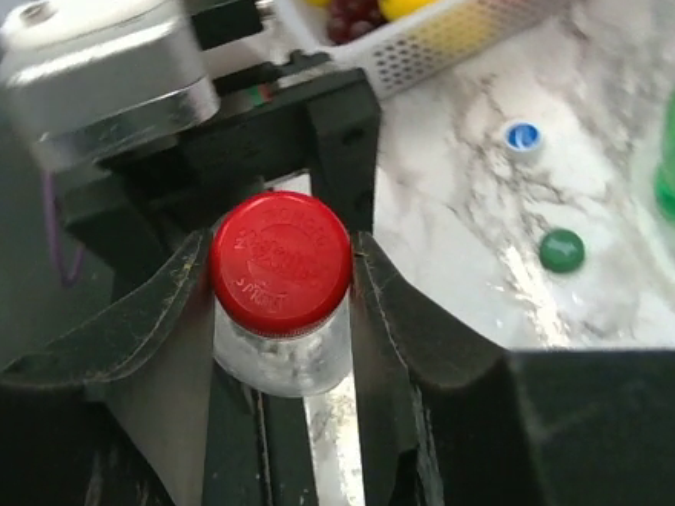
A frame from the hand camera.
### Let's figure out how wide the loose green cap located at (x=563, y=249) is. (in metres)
0.030

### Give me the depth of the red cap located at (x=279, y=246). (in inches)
5.1

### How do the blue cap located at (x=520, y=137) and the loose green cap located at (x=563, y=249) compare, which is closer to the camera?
loose green cap

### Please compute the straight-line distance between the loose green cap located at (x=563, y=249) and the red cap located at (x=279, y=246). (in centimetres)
34.1

